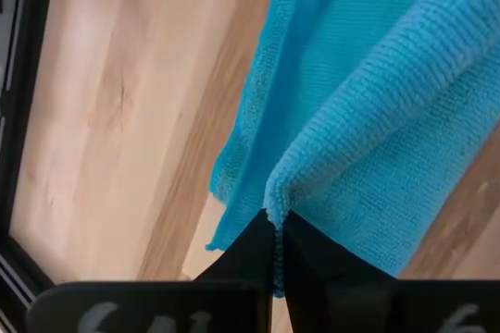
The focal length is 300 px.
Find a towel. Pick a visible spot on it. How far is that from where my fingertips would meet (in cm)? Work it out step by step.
Where the fingertips would meet: pixel (273, 221), depth ≈ 11.0 cm
Towel: pixel (385, 79), depth ≈ 10.3 cm
Ahead = object depth - fingertip depth = 10.3 - 11.0 = -0.7 cm
Right of the fingertips ≈ 3.8 cm
Down from the fingertips ≈ -5.0 cm
Total distance = sqrt(ahead^2 + right^2 + down^2) = sqrt((-0.7)^2 + 3.8^2 + (-5.0)^2) = 6.3 cm
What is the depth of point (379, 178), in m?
0.128
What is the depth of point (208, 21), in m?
0.184
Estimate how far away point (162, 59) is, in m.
0.205
